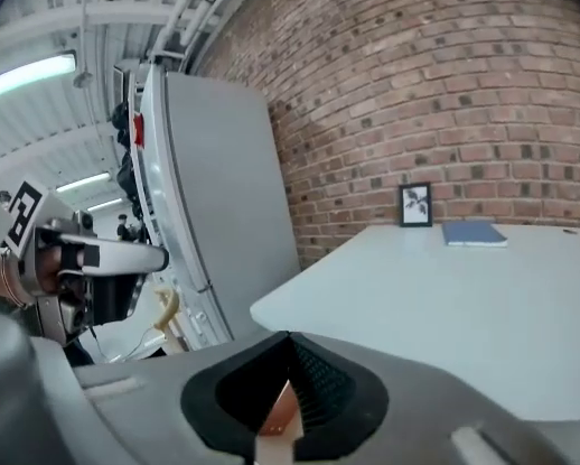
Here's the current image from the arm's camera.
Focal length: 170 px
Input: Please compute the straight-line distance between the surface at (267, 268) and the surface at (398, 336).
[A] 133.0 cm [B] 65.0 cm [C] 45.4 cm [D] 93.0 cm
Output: B
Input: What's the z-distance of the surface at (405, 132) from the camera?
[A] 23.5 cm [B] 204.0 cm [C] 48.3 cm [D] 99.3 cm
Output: C
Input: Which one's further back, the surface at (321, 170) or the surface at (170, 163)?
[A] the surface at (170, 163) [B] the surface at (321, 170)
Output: B
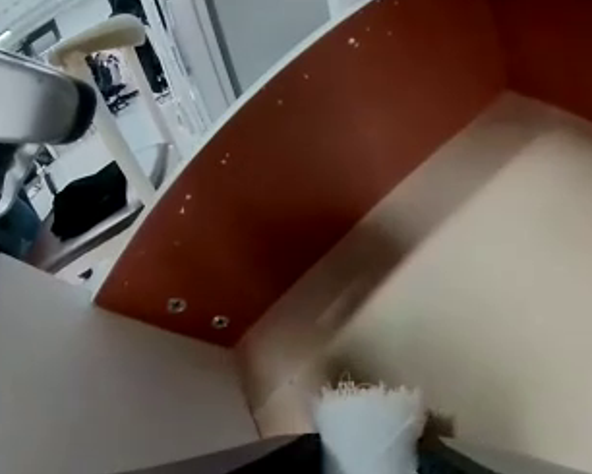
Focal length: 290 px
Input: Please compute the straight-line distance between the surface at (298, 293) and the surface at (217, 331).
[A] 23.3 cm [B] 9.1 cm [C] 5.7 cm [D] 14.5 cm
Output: C
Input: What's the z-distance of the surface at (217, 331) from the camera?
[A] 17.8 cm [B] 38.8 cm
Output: A
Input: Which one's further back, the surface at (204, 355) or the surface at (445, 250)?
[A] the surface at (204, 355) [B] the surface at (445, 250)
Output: A
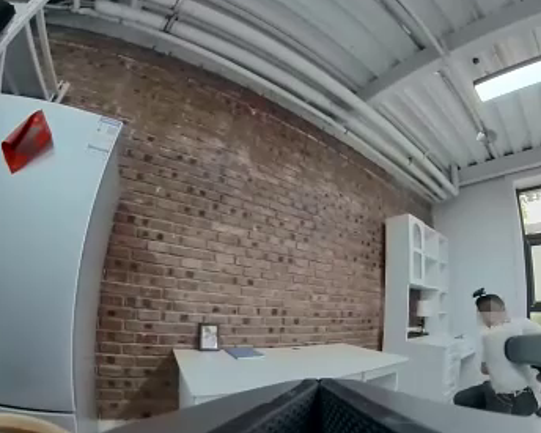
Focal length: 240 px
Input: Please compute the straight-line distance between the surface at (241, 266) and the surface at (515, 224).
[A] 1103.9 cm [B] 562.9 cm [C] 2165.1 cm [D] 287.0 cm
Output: D
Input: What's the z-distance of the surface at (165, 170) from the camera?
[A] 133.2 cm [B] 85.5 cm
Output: A
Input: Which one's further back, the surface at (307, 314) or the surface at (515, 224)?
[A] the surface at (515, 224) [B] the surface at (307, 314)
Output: A
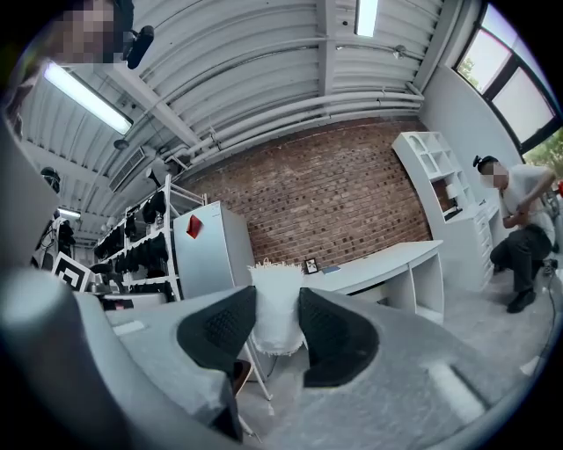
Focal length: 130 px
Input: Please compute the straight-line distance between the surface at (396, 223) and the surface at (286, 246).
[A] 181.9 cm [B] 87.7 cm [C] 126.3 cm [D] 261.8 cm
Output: C
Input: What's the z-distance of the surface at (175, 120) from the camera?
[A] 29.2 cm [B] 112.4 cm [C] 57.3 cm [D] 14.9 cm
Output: B
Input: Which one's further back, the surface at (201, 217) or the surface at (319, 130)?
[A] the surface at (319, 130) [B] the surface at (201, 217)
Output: A
